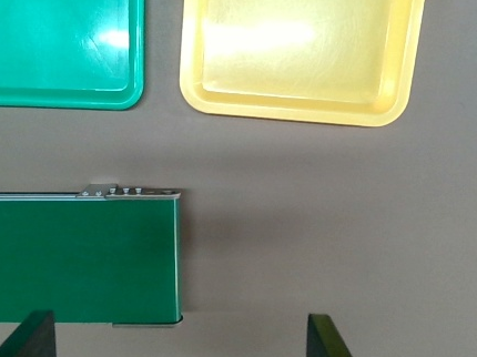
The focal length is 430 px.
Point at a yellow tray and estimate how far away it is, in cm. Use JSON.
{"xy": [305, 11], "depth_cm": 50.2}
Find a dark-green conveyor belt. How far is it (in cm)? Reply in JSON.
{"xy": [12, 255], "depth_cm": 48.6}
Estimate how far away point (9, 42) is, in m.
0.51
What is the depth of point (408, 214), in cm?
54.4
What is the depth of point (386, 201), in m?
0.54
